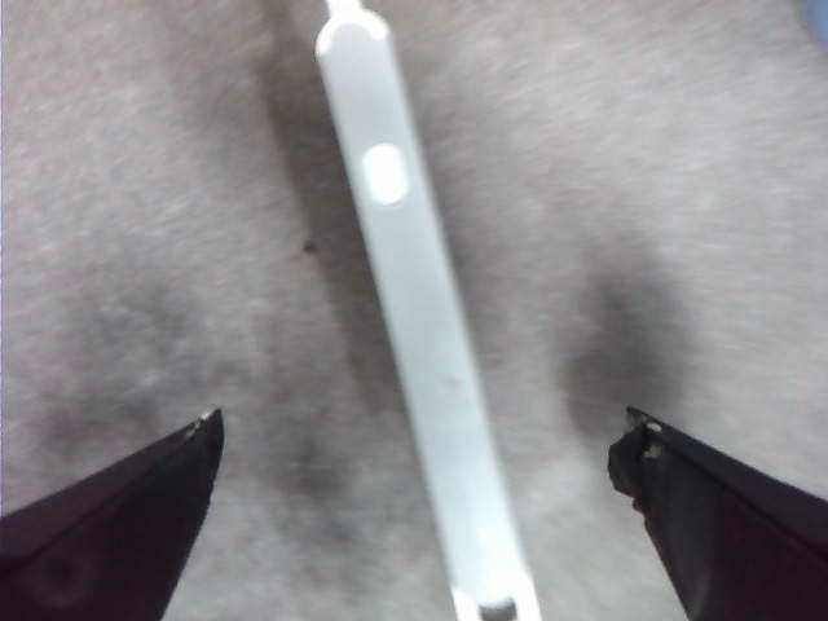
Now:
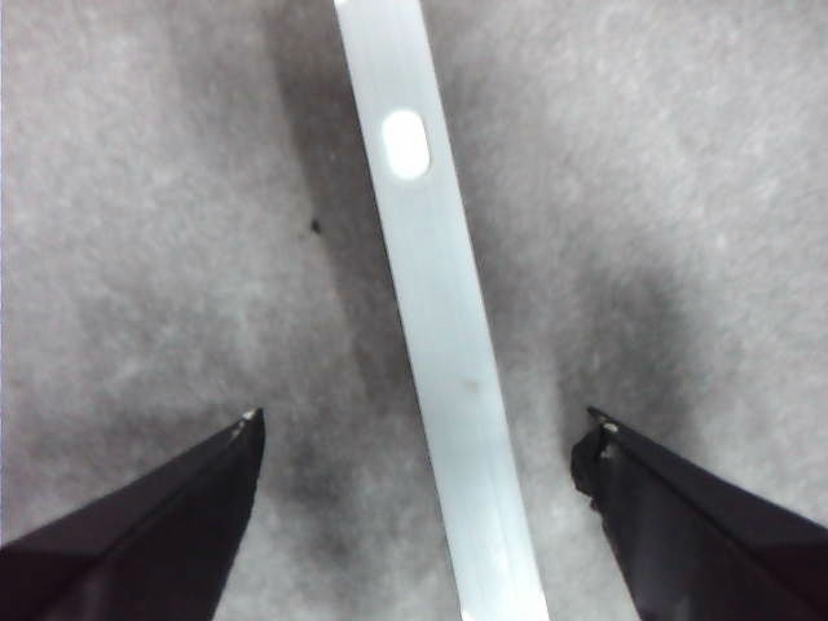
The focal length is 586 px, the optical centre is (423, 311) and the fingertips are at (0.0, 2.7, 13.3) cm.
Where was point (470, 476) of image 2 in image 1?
[456, 461]
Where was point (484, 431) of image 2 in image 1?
[466, 422]
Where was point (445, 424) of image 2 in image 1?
[429, 418]
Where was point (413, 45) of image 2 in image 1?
[387, 88]
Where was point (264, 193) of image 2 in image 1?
[262, 219]
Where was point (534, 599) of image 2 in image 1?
[516, 569]
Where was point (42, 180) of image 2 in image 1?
[62, 212]
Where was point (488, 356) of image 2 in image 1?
[468, 356]
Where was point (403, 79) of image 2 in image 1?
[380, 117]
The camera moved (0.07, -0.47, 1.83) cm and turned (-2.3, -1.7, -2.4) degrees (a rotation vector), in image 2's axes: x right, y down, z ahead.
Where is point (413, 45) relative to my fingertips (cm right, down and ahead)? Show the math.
Match in image 1: (387, 88)
Lens distortion: small
With the camera's turn undone = (387, 88) rotated by (2.3, 1.7, 2.4) degrees = (414, 60)
Shift in y = 60 - 45 = 15 px
Pixels from centre = 60 - 311 = -251 px
Depth = (focal length * move down - pixels from centre * move ahead) / shift = (586 * (-0.47) - (-251) * 1.83) / 15 = (-275.42 - (-459.33)) / 15 = 183.91 / 15 = 12.3 cm
Right of the camera = (x - centre x) * depth / focal length = (413 - 423) * 12.3 / 586 = -0.2 cm
Down from the camera = (y - centre y) * depth / focal length = (45 - 311) * 12.3 / 586 = -5.6 cm
Offset = (right, down, depth) - fingertips = (-0.2, -5.6, 12.3) - (0.0, 2.7, 13.3) = (-0.2, -8.3, -1.0) cm
Between the fingers? no
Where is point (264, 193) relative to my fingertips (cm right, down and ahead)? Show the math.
Match in image 1: (262, 219)
Lens distortion: small
With the camera's turn undone = (262, 219) rotated by (2.3, 1.7, 2.4) degrees = (284, 189)
Shift in x = 284 - 264 = 20 px
Pixels from centre = 284 - 423 = -139 px
Depth = (focal length * move right - pixels from centre * move ahead) / shift = (586 * 0.07 - (-139) * 1.83) / 20 = (41.02 - (-254.37)) / 20 = 295.39 / 20 = 14.8 cm
Right of the camera = (x - centre x) * depth / focal length = (264 - 423) * 14.8 / 586 = -4.0 cm
Down from the camera = (y - centre y) * depth / focal length = (193 - 311) * 14.8 / 586 = -3.0 cm
Offset = (right, down, depth) - fingertips = (-4.0, -3.0, 14.8) - (0.0, 2.7, 13.3) = (-4.0, -5.7, 1.5) cm
Between the fingers? no
